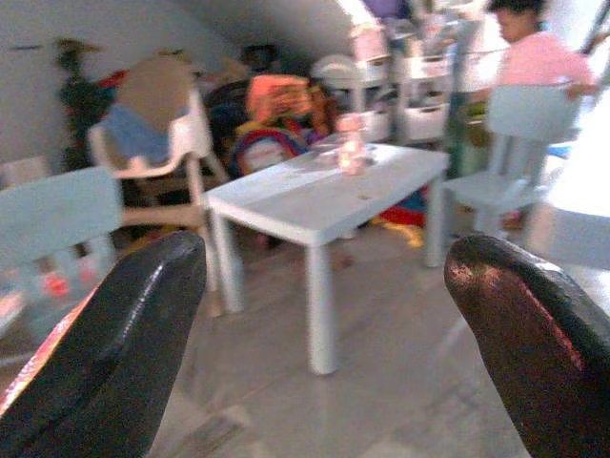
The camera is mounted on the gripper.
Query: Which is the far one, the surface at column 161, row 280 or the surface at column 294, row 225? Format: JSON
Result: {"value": "surface at column 294, row 225"}
